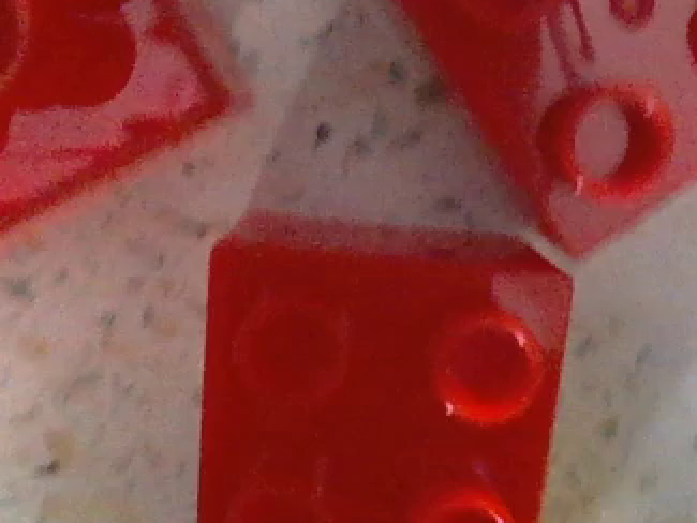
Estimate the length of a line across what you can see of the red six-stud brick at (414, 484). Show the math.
Physical span ≈ 3.0 cm
Opposite edges: (201, 474), (543, 491)
Span in pixels = √((543 - 201)² + (491 - 474)²) = 342 px
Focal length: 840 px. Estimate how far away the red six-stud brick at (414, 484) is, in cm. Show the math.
Distance = focal length × physical span / span in pixels = 840 × 3.0 / 342 = 7.4 cm
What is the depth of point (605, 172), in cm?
7.3
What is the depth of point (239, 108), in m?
0.09
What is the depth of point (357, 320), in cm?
7.0
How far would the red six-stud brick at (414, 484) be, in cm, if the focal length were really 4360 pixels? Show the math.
Distance = focal length × physical span / span in pixels = 4360 × 3.0 / 342 = 38.2 cm
